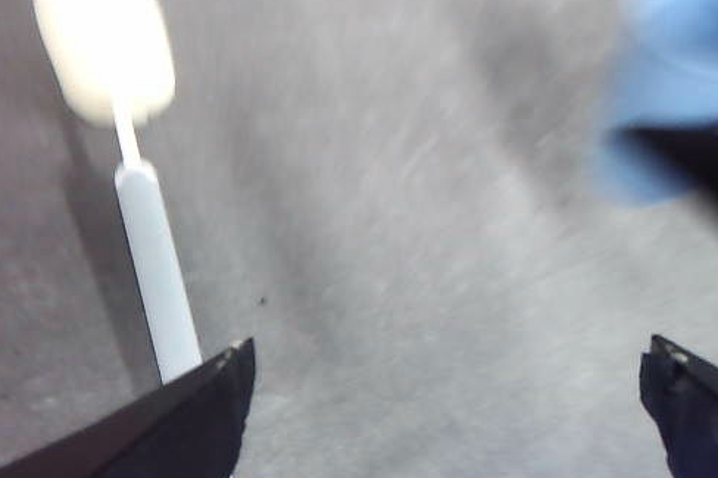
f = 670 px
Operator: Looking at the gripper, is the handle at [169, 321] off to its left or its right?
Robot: left
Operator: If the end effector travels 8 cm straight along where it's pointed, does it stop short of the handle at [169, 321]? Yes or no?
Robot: yes
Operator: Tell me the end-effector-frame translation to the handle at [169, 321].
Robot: 13.3 cm left; 8.1 cm down; 17.4 cm forward
